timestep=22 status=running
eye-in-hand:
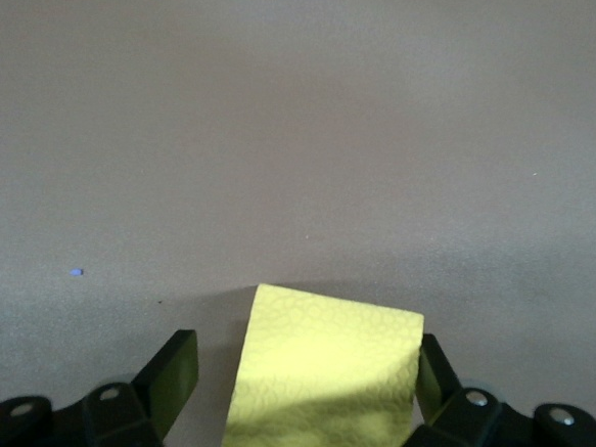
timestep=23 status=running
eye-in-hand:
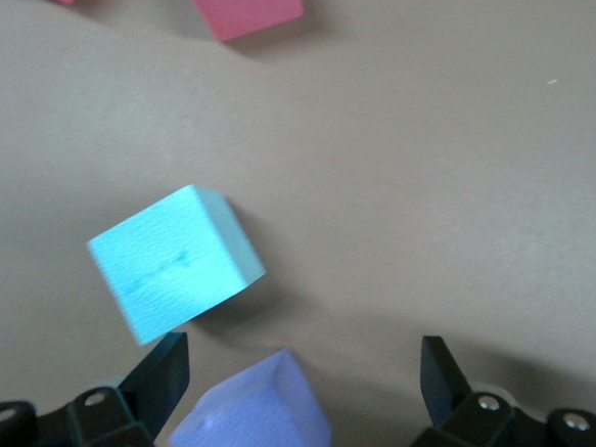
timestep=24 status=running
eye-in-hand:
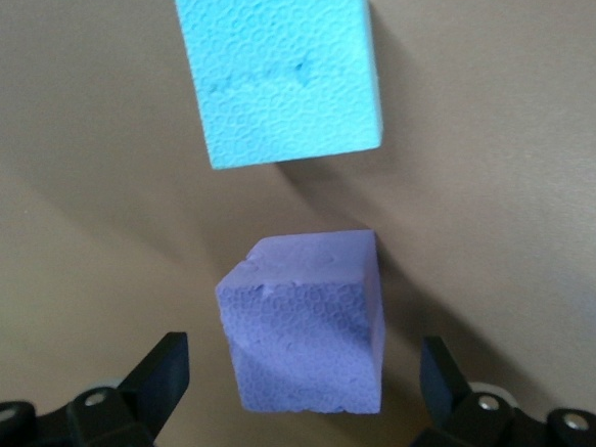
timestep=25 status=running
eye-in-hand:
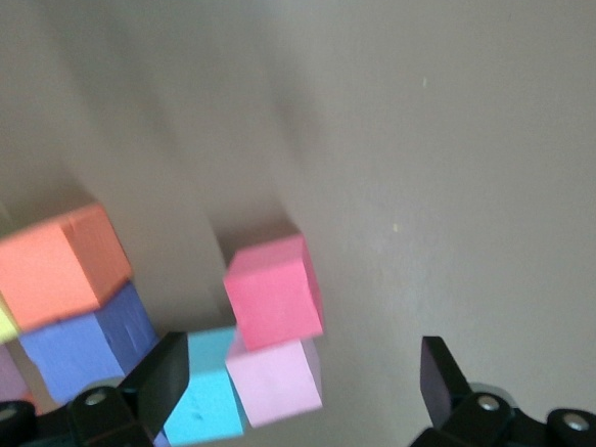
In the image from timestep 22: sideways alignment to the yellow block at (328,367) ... Right by 1 cm
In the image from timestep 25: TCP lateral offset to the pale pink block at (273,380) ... Left by 3 cm
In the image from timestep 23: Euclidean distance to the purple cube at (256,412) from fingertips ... 5 cm
